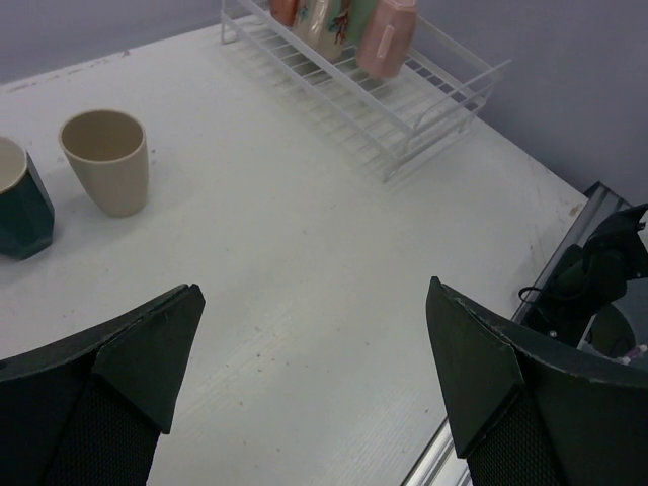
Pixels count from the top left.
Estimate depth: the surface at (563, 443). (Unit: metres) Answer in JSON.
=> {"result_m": 0.069}
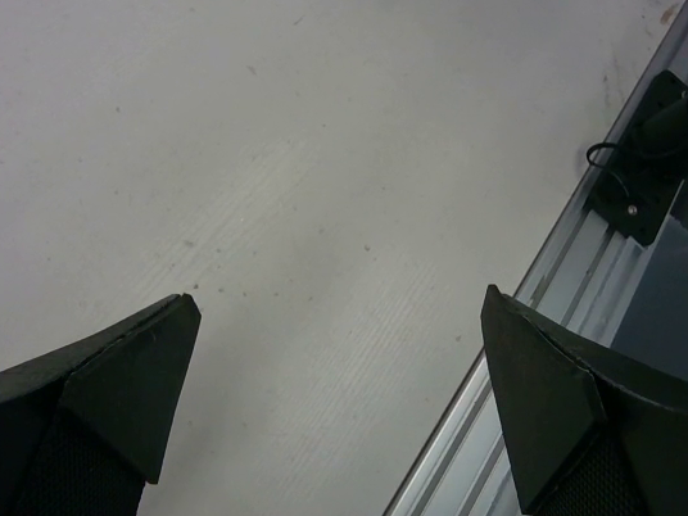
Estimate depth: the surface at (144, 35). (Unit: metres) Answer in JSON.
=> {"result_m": 0.362}
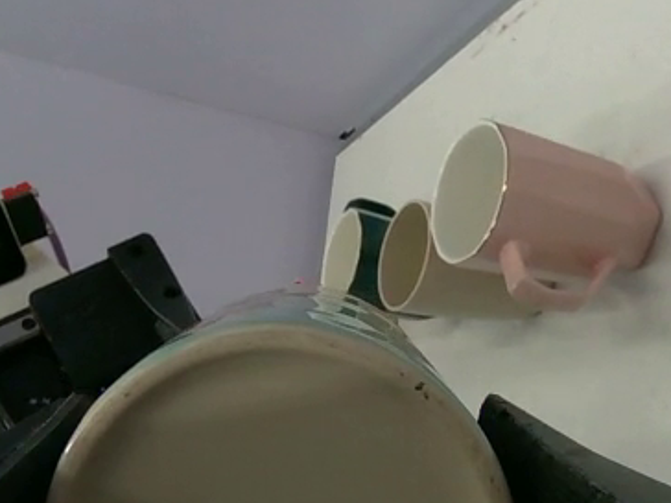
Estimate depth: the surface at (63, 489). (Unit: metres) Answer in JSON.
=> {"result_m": 0.099}
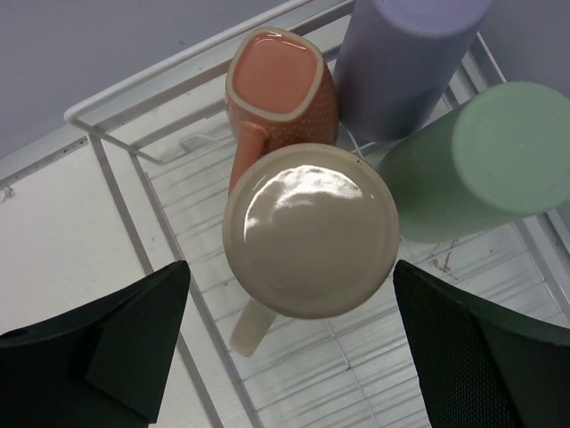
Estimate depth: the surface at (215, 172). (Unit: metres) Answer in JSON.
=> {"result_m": 0.337}
